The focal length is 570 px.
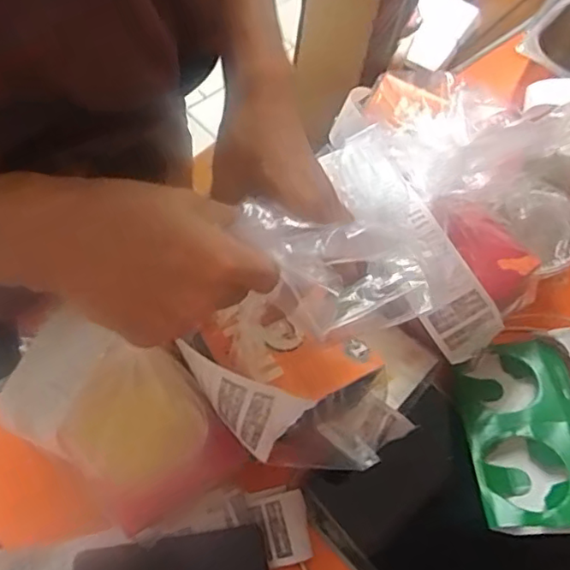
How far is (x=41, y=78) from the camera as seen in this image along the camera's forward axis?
0.30m

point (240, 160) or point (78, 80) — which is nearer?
point (78, 80)

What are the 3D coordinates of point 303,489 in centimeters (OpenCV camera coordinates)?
(1.5, 18.4, 51.8)

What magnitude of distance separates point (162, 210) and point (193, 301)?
4.8cm

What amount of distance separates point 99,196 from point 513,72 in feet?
2.25

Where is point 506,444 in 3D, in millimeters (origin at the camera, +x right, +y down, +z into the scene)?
(202, 147, 549)

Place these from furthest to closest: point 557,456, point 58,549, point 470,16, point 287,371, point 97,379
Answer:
1. point 470,16
2. point 557,456
3. point 58,549
4. point 287,371
5. point 97,379

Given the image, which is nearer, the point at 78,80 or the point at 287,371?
the point at 78,80

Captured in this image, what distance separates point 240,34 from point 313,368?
9.00 inches

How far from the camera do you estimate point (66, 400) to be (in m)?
0.34

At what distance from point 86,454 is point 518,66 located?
0.72 m

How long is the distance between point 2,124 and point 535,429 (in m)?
0.49

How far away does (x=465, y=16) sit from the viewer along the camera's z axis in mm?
1270

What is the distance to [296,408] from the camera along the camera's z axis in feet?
1.21

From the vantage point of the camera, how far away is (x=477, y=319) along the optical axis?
47.9 centimetres

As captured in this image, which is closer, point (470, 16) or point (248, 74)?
point (248, 74)

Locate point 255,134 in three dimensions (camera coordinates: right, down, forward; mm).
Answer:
(-19, -95, 355)

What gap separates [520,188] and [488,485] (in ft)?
0.87

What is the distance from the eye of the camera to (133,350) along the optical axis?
35.6 cm

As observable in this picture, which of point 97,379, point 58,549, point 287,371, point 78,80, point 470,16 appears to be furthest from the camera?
point 470,16

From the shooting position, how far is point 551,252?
55.3 cm

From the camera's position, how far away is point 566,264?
1.810 ft

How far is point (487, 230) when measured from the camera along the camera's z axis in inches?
20.33
